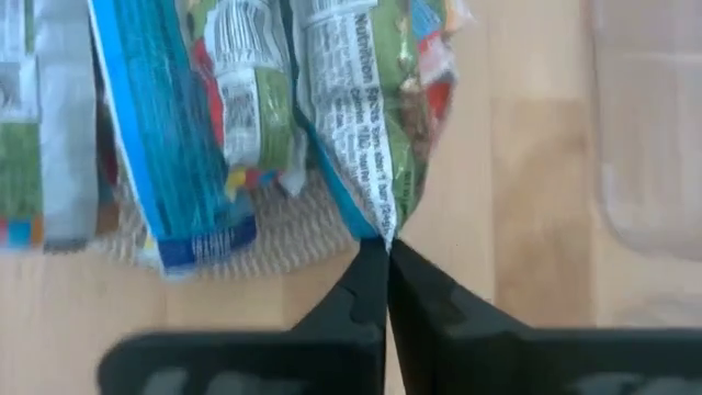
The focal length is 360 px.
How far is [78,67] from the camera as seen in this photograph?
0.356 ft

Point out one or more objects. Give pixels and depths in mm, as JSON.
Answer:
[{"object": "green-and-white bar", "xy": [368, 110], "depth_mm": 101}]

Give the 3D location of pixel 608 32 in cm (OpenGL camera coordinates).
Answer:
(12.7, 8.1, -17.3)

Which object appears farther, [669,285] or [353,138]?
[669,285]

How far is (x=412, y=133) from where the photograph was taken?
0.10 meters

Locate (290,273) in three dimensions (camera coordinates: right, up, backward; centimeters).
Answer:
(-2.5, -3.2, -15.1)

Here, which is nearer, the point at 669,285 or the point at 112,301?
the point at 112,301

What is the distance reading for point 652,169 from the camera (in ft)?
0.56

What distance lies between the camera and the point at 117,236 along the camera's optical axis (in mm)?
137

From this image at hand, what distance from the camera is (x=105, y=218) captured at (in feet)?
0.41

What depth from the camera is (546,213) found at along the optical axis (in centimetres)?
16.4

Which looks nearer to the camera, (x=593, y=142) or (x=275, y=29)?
(x=275, y=29)

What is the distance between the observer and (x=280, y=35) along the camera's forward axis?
9.7 centimetres

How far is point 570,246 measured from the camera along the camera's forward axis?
0.539ft

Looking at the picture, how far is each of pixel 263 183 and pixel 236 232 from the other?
0.077ft

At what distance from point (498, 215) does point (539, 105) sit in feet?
0.18

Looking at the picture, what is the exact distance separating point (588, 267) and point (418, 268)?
0.13m

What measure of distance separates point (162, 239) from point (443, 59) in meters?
0.11
